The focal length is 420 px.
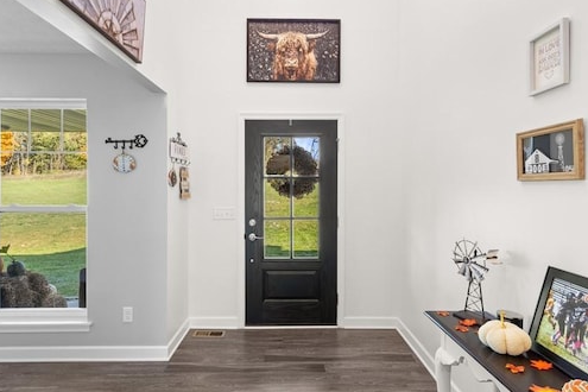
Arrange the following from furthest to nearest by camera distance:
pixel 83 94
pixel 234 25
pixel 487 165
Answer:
1. pixel 234 25
2. pixel 83 94
3. pixel 487 165

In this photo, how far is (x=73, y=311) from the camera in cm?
345

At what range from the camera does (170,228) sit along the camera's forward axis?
346 cm

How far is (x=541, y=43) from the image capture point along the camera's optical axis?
1.86 m

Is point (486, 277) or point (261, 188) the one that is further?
point (261, 188)

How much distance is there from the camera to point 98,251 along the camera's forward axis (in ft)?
11.1

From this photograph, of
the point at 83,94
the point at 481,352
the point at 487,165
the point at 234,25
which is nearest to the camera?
the point at 481,352

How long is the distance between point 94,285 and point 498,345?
117 inches

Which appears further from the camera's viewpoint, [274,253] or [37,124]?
[274,253]

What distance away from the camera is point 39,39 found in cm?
296

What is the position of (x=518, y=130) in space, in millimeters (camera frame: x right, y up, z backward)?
(1099, 323, -2045)

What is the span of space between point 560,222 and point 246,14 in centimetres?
341

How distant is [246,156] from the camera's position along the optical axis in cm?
412

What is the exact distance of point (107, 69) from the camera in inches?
130

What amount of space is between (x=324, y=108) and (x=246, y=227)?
140cm

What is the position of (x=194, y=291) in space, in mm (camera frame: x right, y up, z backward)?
(-980, -938, -4144)

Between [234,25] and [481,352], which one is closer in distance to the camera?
[481,352]

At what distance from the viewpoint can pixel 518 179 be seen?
203 centimetres

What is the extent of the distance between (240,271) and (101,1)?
9.02 feet

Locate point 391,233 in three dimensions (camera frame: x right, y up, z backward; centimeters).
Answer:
(96, -37, -414)

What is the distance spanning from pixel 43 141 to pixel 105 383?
1.95 metres

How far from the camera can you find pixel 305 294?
4176 mm

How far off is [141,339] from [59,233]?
1.09 metres
